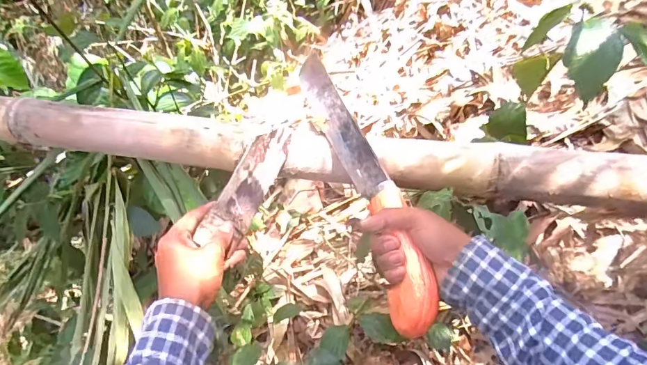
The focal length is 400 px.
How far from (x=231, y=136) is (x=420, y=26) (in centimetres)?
117.8

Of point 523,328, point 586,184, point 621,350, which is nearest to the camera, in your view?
point 621,350

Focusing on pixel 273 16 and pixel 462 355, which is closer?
pixel 462 355

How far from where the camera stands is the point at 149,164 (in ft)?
2.143

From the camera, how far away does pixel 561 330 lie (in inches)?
13.24

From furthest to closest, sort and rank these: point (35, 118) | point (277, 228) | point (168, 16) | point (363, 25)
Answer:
point (168, 16) > point (363, 25) > point (277, 228) > point (35, 118)

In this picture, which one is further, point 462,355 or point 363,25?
point 363,25

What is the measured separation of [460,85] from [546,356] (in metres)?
0.805

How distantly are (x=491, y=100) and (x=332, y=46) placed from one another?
821 mm

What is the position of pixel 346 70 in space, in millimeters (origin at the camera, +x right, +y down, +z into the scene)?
(89, -425, 1539)

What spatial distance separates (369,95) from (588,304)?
0.936m

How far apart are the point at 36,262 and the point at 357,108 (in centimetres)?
100.2

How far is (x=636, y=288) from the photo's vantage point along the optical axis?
2.208 ft

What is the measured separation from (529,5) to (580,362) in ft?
3.871

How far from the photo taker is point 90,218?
73.0 centimetres

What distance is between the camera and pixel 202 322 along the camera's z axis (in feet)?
1.193

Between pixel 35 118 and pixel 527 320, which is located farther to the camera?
pixel 35 118

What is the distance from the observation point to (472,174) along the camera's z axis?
50.3 centimetres

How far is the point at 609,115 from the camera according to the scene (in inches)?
34.12

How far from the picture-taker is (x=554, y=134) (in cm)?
87.7

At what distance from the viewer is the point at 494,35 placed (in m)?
1.210

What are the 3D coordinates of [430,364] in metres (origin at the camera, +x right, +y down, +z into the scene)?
(0.180, 0.307, 0.682)

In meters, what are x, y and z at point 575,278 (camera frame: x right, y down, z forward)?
(0.430, 0.163, 0.689)
